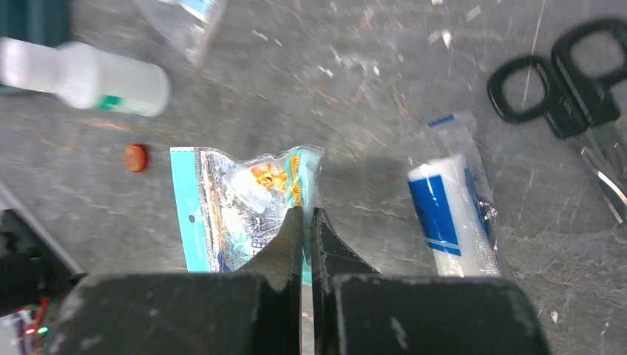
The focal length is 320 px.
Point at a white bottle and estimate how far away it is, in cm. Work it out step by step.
Location: (97, 79)
Edges: (73, 107), (91, 46)
Size in the image = sqrt((91 - 73)^2 + (107 - 46)^2) = 64 px
True size ≈ 4.4 cm
Distance = focal length * true size / size in the image = 320 * 4.4 / 64 = 22.0 cm
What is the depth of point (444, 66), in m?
0.180
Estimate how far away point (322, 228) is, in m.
0.113
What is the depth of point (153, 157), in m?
0.286
